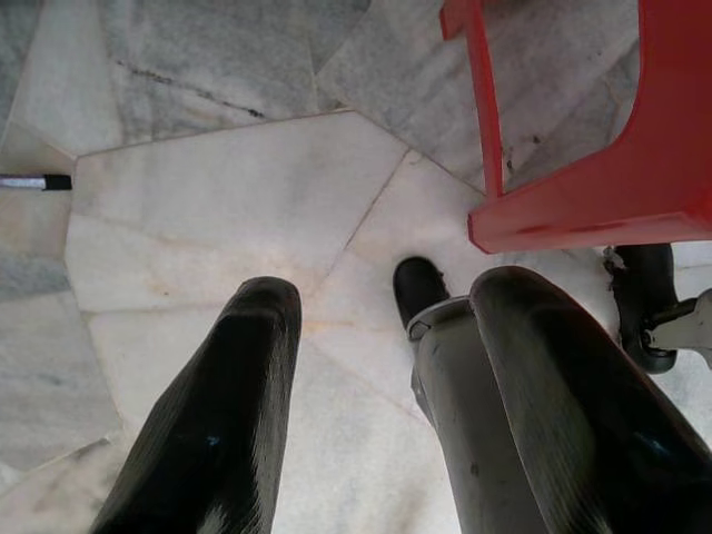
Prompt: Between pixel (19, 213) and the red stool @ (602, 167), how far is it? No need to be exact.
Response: 79 cm.

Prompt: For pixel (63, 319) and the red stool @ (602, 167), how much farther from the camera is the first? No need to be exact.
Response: 42 cm.

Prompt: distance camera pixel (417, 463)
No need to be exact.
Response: 67 cm.

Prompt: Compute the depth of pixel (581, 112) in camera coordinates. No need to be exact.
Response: 60 cm.

